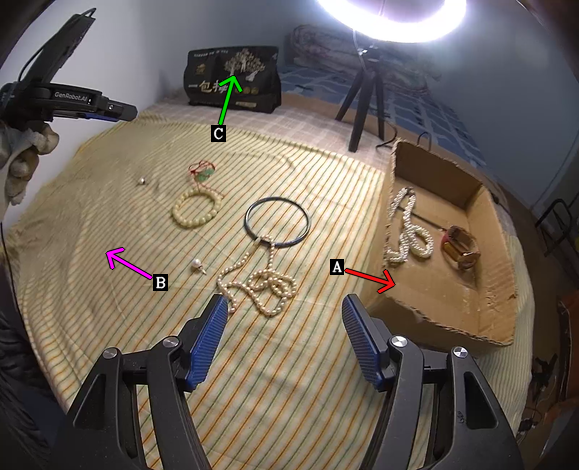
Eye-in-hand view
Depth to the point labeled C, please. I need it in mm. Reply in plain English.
It's 380 mm away.
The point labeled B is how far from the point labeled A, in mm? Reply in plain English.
313 mm
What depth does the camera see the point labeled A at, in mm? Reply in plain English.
It's about 195 mm away.
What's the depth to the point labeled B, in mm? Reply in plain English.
Looks like 201 mm.
